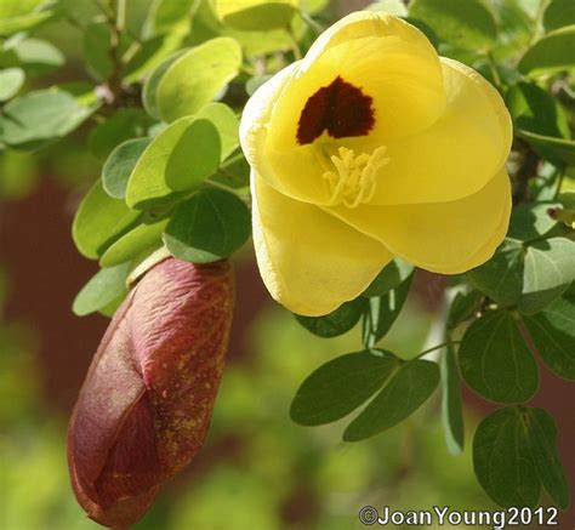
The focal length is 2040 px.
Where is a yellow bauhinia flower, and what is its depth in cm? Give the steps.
Location: (374, 163)
Edge pixels: (272, 294), (454, 61)
Size in pixels = √((454 − 272)² + (294 − 61)²) = 296 px
True size ≈ 5.2 cm
Depth = focal length × true size / size in pixels = 2040 × 5.2 / 296 = 35.8 cm
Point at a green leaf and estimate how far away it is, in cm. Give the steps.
Location: (451, 403)
Edge pixels: (448, 346), (455, 454)
Size in pixels = √((455 − 448)² + (454 − 346)²) = 108 px
True size ≈ 2.1 cm
Depth = focal length × true size / size in pixels = 2040 × 2.1 / 108 = 39.7 cm
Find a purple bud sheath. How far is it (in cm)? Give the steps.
Location: (151, 388)
Edge pixels: (97, 522), (199, 265)
Size in pixels = √((199 − 97)² + (522 − 265)²) = 277 px
True size ≈ 5.0 cm
Depth = focal length × true size / size in pixels = 2040 × 5.0 / 277 = 36.8 cm
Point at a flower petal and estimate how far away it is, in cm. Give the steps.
Location: (362, 67)
Edge pixels: (252, 164), (427, 43)
Size in pixels = √((427 − 252)² + (164 − 43)²) = 213 px
True size ≈ 3.7 cm
Depth = focal length × true size / size in pixels = 2040 × 3.7 / 213 = 35.4 cm
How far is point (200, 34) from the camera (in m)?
0.439
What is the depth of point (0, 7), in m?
0.458
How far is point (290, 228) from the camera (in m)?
0.350
